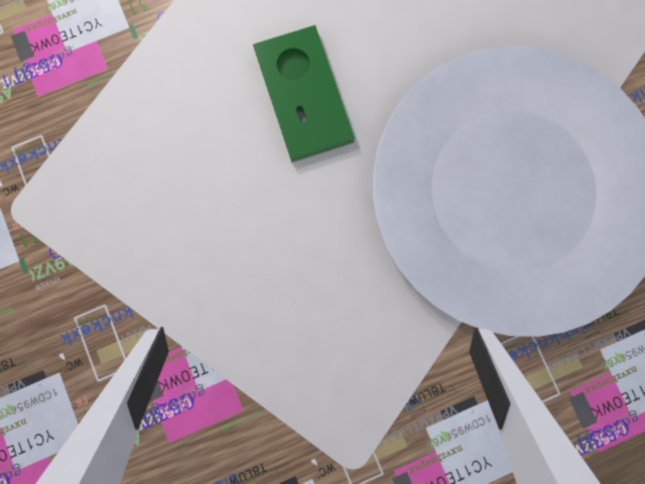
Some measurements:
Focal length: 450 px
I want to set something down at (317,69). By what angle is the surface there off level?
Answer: around 0°
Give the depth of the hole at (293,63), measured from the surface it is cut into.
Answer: around 0.008 meters
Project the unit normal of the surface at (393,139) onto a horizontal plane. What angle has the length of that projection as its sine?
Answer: around 13°
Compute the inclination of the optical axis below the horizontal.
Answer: around 84°
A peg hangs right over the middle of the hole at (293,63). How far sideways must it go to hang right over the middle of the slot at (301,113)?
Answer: around 0.046 meters
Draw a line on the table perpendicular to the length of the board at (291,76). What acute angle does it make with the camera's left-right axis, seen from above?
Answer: around 19°
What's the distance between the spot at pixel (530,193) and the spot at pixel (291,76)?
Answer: around 0.236 meters
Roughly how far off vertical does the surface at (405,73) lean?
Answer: around 90°
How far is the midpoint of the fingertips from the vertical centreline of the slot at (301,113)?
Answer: around 0.168 meters
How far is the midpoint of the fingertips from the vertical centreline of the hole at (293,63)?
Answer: around 0.214 meters
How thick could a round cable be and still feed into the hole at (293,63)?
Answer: around 0.029 meters
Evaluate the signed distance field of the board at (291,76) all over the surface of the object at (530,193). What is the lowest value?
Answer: around 0.022 meters
